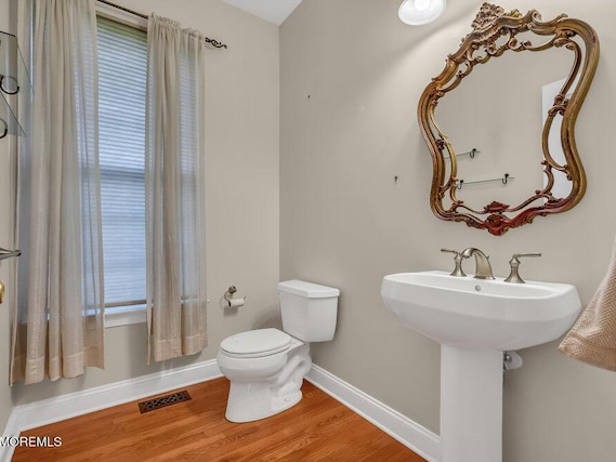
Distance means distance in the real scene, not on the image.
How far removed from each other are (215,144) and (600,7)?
204 centimetres

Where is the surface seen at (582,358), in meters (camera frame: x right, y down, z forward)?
(0.62, 0.29, 0.73)

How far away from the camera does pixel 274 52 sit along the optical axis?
8.55 feet

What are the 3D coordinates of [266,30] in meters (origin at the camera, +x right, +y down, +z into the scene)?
(-0.33, -1.60, 2.57)

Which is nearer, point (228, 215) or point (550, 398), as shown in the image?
point (550, 398)

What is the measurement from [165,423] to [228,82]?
225cm

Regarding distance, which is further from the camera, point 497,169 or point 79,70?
point 79,70

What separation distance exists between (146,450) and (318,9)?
2804mm

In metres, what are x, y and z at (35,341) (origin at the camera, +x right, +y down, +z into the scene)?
(-1.38, 0.56, 1.59)

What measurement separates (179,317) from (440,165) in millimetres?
1744

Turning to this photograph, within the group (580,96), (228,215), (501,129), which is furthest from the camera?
(228,215)

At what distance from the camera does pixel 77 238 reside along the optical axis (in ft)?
5.62

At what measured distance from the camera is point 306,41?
232 cm

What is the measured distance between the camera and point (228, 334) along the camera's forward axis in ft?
7.73

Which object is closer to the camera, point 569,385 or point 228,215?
point 569,385

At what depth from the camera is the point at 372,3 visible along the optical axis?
1.82 m

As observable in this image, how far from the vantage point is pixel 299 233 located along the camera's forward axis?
2.39 m

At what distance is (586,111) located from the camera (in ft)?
3.63

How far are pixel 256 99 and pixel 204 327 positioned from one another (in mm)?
1743

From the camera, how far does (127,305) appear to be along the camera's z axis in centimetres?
200

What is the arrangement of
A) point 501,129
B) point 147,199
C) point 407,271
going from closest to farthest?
point 501,129 → point 407,271 → point 147,199

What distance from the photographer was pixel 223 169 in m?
2.33

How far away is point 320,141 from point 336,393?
5.43 feet
